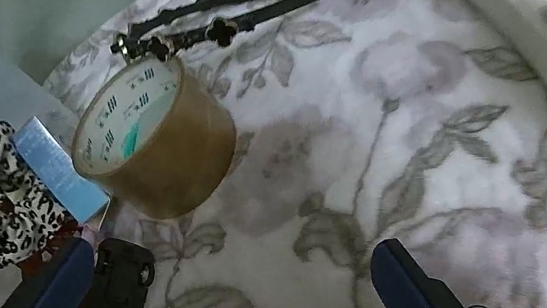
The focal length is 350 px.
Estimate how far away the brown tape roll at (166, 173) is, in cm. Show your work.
True size ≈ 7.7 cm
Edge pixels: (117, 197), (198, 81)
Size in pixels = √((198 - 117)² + (197 - 81)²) = 141 px
Depth = focal length × true size / size in pixels = 350 × 7.7 / 141 = 19.1 cm
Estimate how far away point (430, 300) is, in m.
0.070
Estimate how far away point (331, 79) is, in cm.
19.3
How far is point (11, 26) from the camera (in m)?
0.382
